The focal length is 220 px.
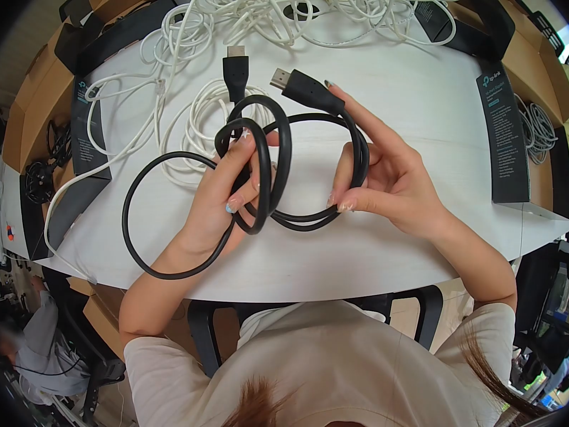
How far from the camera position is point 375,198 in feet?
0.485

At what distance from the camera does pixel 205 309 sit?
0.408 m

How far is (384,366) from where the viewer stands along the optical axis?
16.8cm

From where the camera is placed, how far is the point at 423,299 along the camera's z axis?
0.390 meters

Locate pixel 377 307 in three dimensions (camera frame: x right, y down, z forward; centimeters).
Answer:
(20.5, 20.8, 42.1)

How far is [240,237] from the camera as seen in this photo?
0.199 metres

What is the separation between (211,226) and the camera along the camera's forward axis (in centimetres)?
16.8

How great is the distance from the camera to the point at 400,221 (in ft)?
0.508

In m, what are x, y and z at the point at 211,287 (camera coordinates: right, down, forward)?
(-0.092, 0.093, 0.253)

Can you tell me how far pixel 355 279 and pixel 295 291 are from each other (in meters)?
0.073

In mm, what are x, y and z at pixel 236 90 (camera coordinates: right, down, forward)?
(-38, -95, 147)

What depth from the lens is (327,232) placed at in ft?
0.778

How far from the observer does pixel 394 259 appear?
0.237m
